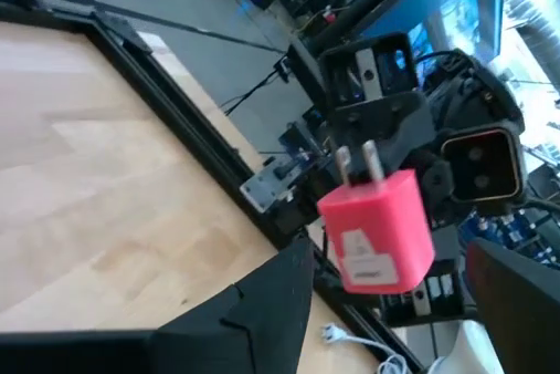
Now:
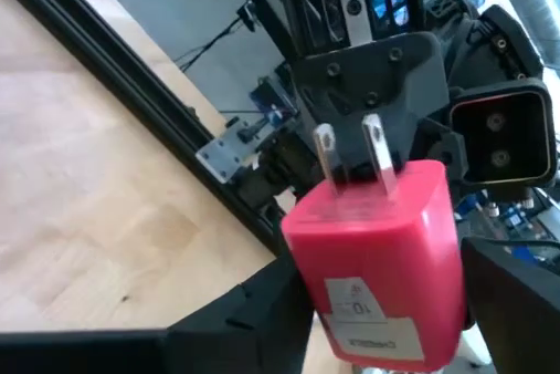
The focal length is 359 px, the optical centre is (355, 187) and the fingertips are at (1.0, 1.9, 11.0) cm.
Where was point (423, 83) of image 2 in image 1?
[413, 125]
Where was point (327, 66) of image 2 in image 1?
[349, 115]
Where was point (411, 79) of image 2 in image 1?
[404, 122]
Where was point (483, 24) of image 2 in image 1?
[474, 81]
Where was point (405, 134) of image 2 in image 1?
[396, 156]
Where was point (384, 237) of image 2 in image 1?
[372, 204]
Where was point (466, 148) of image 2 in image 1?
[453, 173]
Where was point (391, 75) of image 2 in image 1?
[392, 120]
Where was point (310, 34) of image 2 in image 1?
[339, 92]
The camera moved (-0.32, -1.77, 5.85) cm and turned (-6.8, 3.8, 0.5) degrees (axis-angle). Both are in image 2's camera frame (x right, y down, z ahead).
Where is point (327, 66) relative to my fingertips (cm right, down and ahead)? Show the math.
In image 1: (349, 115)
Lens distortion: small
Without the rotation = (349, 115) rotated by (6.8, -3.8, -0.5) degrees = (324, 69)
Shift in x = 324 - 327 = -3 px, too small to triangulate
Depth: about 13.8 cm
Right of the camera = (x - centre x) * depth / focal length = (327 - 355) * 13.8 / 359 = -1.1 cm
Down from the camera = (y - centre y) * depth / focal length = (66 - 187) * 13.8 / 359 = -4.7 cm
From the fingertips = (right, down, depth) - fingertips = (-1.1, -4.7, 13.8) - (1.0, 1.9, 11.0) = (-2.1, -6.6, 2.8) cm
Between the fingers? no
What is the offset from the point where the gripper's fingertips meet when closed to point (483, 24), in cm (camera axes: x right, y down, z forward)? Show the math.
In image 1: (474, 81)
Lens distortion: small
Without the rotation = (474, 81) rotated by (6.8, -3.8, -0.5) degrees = (451, 34)
Shift in x = 451 - 483 = -32 px
Pixels from centre = 451 - 355 = 96 px
Depth = (focal length * move right - pixels from centre * move ahead) / shift = (359 * (-0.32) - 96 * 5.85) / (-32) = (-114.88 - 561.6) / (-32) = -676.48 / (-32) = 21.1 cm
Right of the camera = (x - centre x) * depth / focal length = (483 - 355) * 21.1 / 359 = 7.5 cm
Down from the camera = (y - centre y) * depth / focal length = (24 - 187) * 21.1 / 359 = -9.6 cm
From the fingertips = (right, down, depth) - fingertips = (7.5, -9.6, 21.1) - (1.0, 1.9, 11.0) = (6.5, -11.5, 10.1) cm
Between the fingers? no
